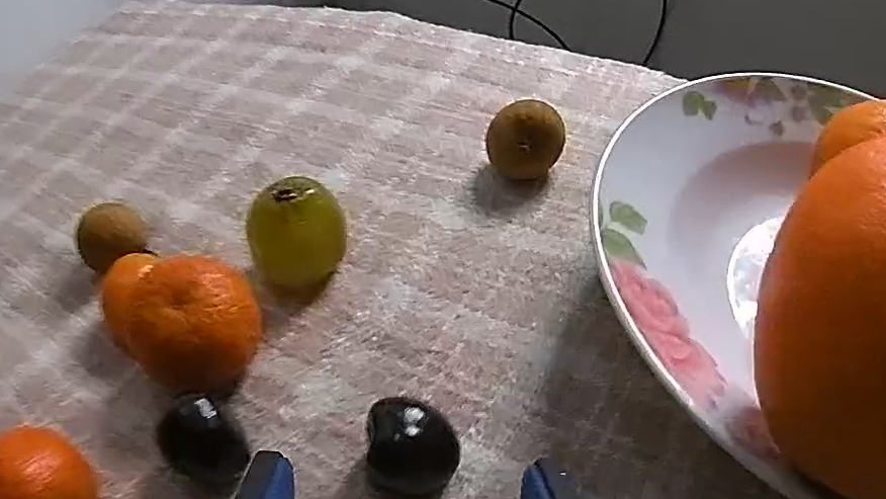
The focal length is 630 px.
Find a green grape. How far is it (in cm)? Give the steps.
Pixel: (292, 224)
Edge pixels: (295, 176), (295, 287)
Apparent span = 287 − 176 = 111 px
Actual span ≈ 3.4 cm
Distance from the camera = focal length × actual span / apparent span = 630 × 3.4 / 111 = 19.3 cm
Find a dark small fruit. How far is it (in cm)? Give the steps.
Pixel: (410, 439)
Edge pixels: (413, 399), (413, 495)
Apparent span = 495 − 399 = 96 px
Actual span ≈ 2.3 cm
Distance from the camera = focal length × actual span / apparent span = 630 × 2.3 / 96 = 15.1 cm
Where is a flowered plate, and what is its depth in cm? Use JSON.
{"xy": [697, 183], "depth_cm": 18.2}
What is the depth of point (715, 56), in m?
0.485
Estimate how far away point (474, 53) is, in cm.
28.4
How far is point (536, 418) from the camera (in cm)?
16.0
